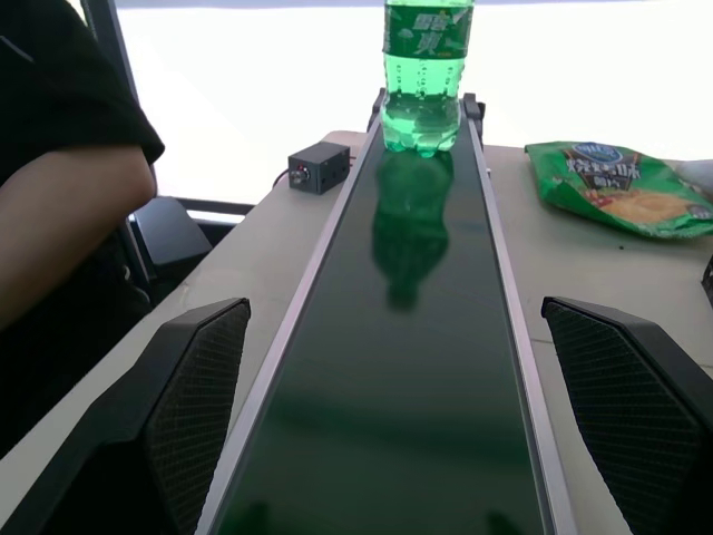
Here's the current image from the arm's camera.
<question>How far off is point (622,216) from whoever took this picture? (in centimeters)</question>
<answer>That's 37.1 centimeters.</answer>
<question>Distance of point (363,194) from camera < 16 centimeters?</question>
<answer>No</answer>
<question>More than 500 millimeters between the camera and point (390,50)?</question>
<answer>No</answer>
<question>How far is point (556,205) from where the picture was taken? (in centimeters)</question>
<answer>Roughly 43.2 centimeters from the viewpoint.</answer>
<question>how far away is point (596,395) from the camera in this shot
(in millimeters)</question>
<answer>That's 81 millimeters.</answer>
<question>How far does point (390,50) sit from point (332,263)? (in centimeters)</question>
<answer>Best guess: 16.7 centimeters.</answer>
